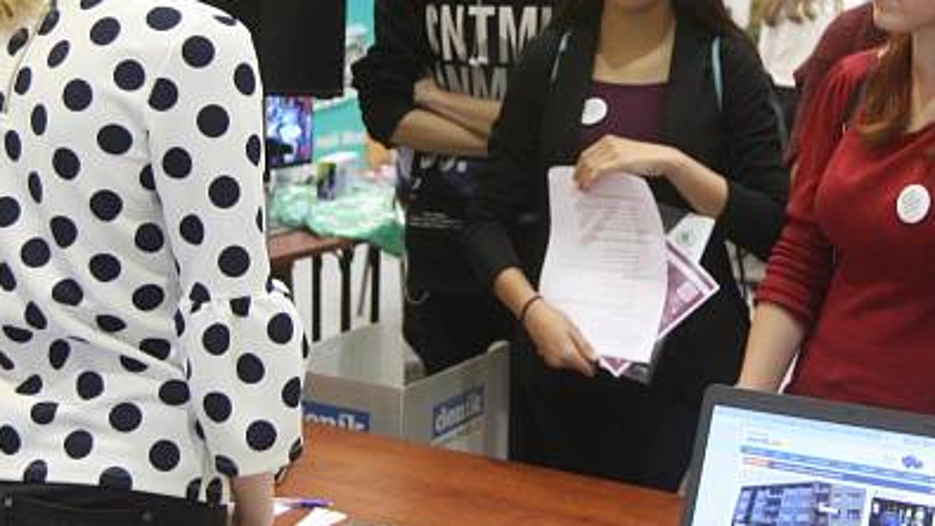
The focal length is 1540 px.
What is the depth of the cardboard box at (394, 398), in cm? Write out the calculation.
Opposite edges: (308, 364), (508, 403)
True span ≈ 34.0 cm
Span in the image = sqrt((508 - 308)^2 + (403 - 364)^2) = 204 px
Depth = focal length * true span / span in the image = 1540 * 34.0 / 204 = 256.7 cm
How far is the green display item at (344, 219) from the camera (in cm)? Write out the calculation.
Opposite edges: (272, 192), (403, 223)
True span ≈ 38.0 cm
Span in the image = sqrt((403 - 272)^2 + (223 - 192)^2) = 135 px
Depth = focal length * true span / span in the image = 1540 * 38.0 / 135 = 433.5 cm
